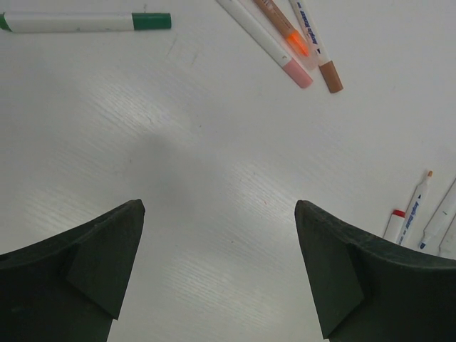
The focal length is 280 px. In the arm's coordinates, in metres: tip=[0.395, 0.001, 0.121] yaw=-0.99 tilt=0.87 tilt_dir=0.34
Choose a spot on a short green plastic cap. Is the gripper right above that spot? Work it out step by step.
Short green plastic cap: at (151, 21)
Spot straight below the gripper: (191, 186)
Error right in the picture ~ -0.033 m
Error up in the picture ~ 0.135 m
Picture right, in the arm's axes = (cos(yaw), sin(yaw)) = (cos(-0.99), sin(-0.99)) = (0.549, -0.836)
Picture up, in the arm's axes = (-sin(yaw), cos(yaw)) = (0.836, 0.549)
Move = error right * picture right + error up * picture up = -0.033 * (0.549, -0.836) + 0.135 * (0.836, 0.549) = (0.095, 0.102) m
New position = tip + move = (0.395, 0.001) + (0.095, 0.102) = (0.490, 0.103) m
Length of the move = sqrt(0.095**2 + 0.102**2) = 0.139 m
Lined up (within 0.02 m)? 0.139 >= 0.02, so no
